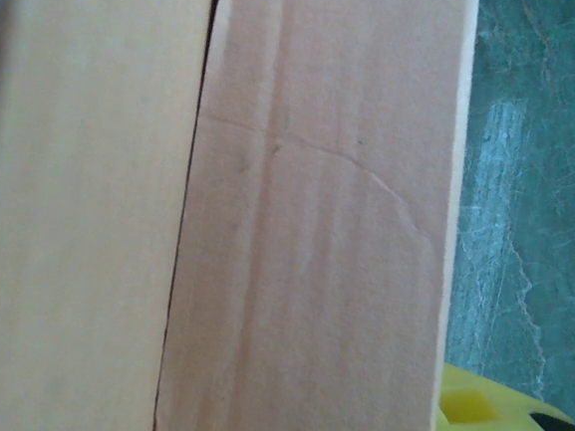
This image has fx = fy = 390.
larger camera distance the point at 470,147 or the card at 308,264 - The point at 470,147.
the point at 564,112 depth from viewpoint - 16.3 cm.
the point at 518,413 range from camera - 6.1 cm.
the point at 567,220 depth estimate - 15.8 cm.
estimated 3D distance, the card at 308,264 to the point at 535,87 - 16.0 cm.
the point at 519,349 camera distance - 15.3 cm.
